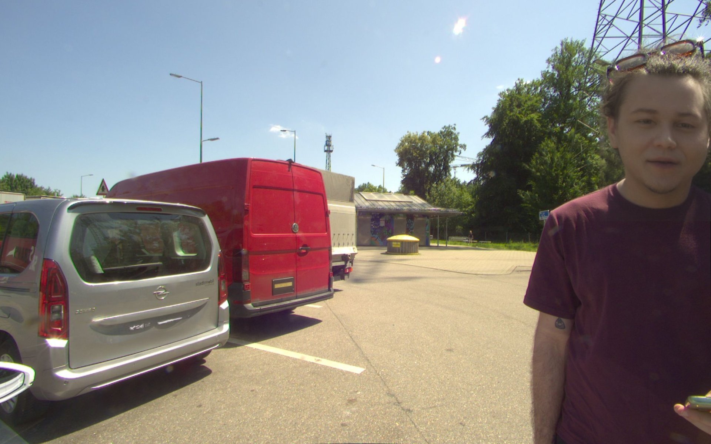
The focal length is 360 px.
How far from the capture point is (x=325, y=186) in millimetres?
6264

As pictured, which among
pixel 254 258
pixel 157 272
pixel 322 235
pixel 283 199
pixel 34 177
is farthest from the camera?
pixel 34 177

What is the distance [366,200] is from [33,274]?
2791 centimetres

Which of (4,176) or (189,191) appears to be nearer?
(189,191)

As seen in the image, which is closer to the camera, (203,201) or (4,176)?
(203,201)

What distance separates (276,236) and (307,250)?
0.68 meters

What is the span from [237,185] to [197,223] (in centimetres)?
133

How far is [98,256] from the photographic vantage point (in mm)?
3153

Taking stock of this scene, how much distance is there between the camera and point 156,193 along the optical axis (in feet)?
20.7

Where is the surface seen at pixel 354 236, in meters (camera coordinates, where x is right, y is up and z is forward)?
(-0.03, -0.20, 9.53)

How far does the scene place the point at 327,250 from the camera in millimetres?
6140

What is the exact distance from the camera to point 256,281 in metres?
4.95

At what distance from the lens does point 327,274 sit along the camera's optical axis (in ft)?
20.0

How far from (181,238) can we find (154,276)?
0.48 metres

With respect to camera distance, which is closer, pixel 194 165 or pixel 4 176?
pixel 194 165

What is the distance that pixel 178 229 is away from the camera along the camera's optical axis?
11.8 ft

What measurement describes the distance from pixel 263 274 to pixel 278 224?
2.43 feet

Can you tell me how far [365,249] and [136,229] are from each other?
71.4ft

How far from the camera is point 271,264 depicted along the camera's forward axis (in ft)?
16.9

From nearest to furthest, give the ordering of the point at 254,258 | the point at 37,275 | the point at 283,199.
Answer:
1. the point at 37,275
2. the point at 254,258
3. the point at 283,199

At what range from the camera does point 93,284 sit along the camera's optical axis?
2.98 meters

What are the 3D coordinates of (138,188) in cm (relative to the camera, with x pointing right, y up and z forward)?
(-406, 71, 678)

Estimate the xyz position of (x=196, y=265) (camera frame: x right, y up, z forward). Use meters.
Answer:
(-1.60, -0.35, 3.66)
